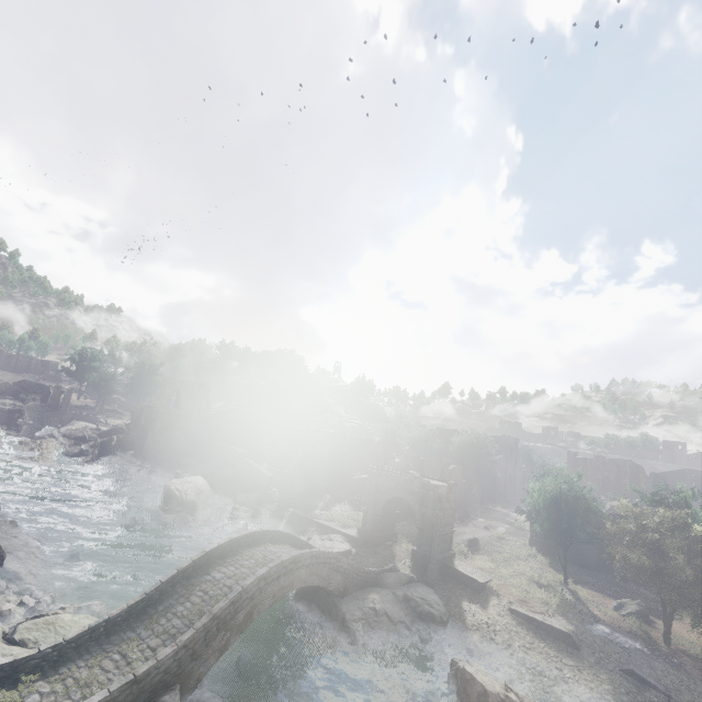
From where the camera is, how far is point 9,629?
14.7 m

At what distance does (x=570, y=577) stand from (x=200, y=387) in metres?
47.9

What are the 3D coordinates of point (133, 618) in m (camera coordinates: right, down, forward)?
(-9.29, 11.40, 14.98)

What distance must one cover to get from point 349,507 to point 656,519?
90.2 ft

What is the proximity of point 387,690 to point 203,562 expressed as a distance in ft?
34.7

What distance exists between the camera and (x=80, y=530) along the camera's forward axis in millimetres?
27750

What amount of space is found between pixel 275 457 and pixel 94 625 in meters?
40.8

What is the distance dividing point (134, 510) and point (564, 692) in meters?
32.5

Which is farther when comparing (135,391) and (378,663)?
(135,391)

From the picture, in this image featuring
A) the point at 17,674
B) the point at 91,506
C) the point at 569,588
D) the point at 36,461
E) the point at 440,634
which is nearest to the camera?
the point at 17,674

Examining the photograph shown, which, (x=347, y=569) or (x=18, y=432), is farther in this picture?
(x=18, y=432)

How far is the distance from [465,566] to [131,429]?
159ft

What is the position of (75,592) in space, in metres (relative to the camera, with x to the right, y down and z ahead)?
(-15.07, 13.21, 19.17)

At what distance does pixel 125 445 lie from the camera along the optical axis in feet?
169

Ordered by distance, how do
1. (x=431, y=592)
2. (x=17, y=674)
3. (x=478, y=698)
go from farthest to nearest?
(x=431, y=592), (x=478, y=698), (x=17, y=674)

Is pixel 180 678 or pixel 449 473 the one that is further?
pixel 449 473

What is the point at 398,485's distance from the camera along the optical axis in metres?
30.6

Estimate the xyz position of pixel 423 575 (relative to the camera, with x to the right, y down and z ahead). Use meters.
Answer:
(5.43, 16.71, 26.14)

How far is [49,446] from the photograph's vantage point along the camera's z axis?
45.2m

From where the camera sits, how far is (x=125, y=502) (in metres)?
36.0

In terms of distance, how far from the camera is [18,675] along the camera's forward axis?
39.8 ft

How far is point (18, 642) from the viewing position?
530 inches

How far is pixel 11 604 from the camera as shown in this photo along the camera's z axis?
15797mm
